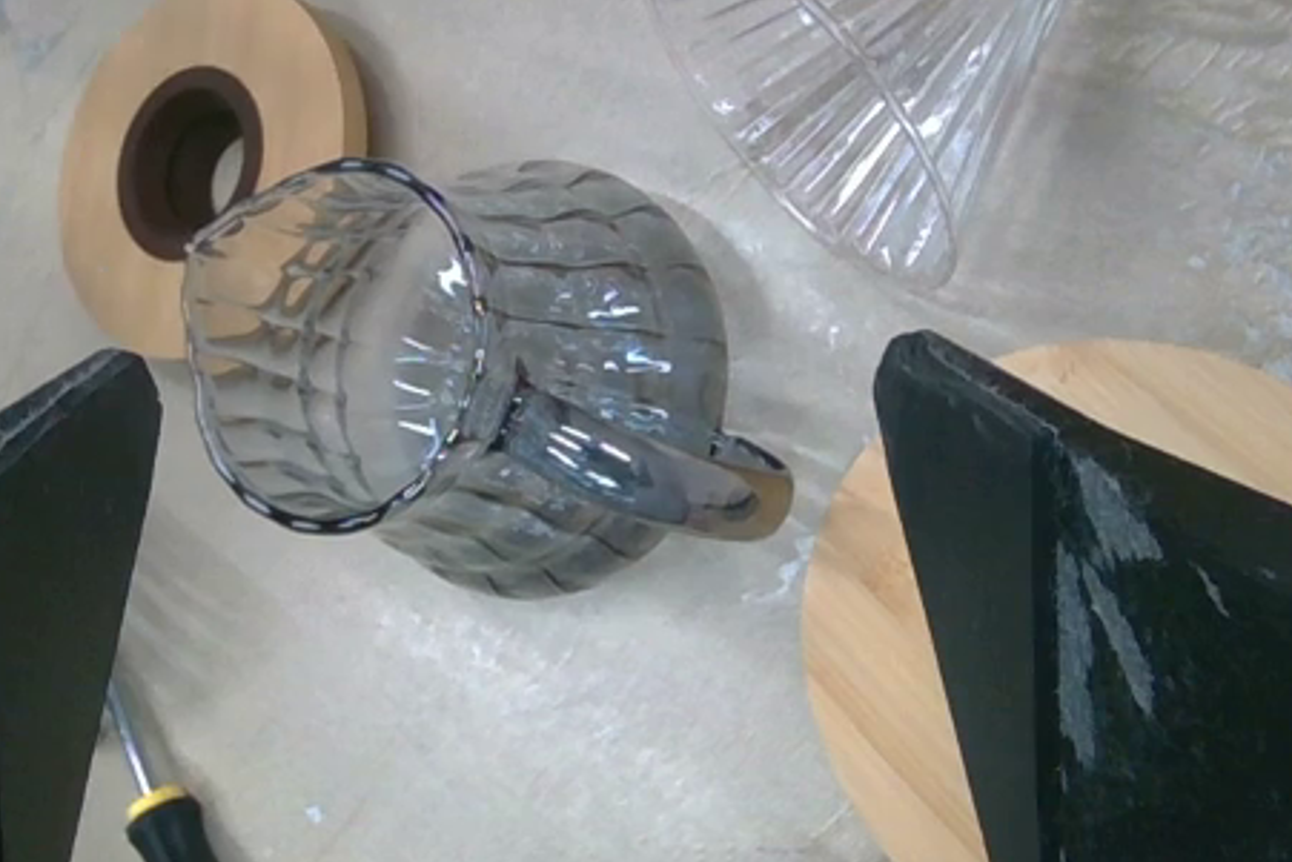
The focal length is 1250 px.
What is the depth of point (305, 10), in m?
0.369
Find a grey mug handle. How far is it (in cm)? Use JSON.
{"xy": [717, 494], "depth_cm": 23.2}
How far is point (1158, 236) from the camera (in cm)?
26.3
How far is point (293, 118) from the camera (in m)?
0.365
